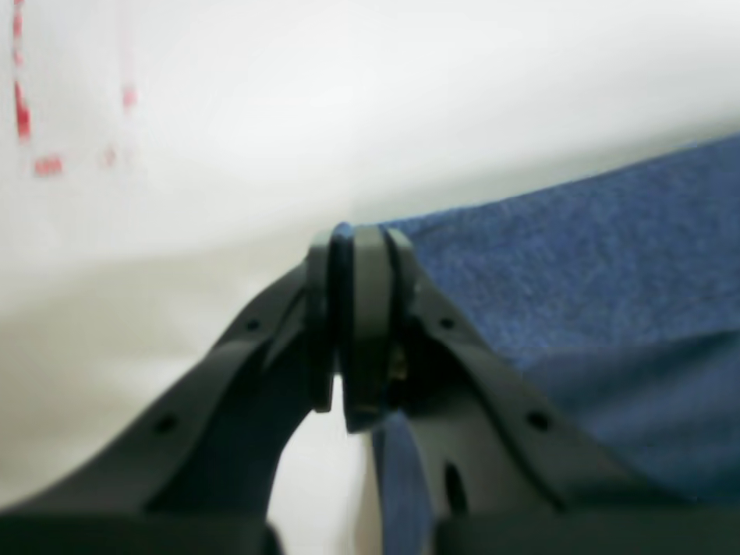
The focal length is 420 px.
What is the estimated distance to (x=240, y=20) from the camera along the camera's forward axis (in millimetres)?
239

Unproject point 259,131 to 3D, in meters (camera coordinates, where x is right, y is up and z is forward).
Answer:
(-0.062, 0.081, 0.234)

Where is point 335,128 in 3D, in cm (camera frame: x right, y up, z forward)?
(-1.9, 8.0, 22.8)

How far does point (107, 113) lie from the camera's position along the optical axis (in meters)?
0.25

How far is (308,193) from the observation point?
0.746 feet

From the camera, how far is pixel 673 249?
0.20 m

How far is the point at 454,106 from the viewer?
217 mm

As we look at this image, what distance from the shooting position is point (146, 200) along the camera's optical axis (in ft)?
0.79

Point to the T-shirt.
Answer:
(628, 271)

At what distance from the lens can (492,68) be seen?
21.5 cm

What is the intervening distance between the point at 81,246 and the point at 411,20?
0.23 m

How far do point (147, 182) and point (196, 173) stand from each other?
0.03m

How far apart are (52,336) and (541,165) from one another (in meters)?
0.29

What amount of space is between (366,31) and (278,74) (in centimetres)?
5.3

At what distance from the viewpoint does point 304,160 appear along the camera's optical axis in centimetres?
22.9
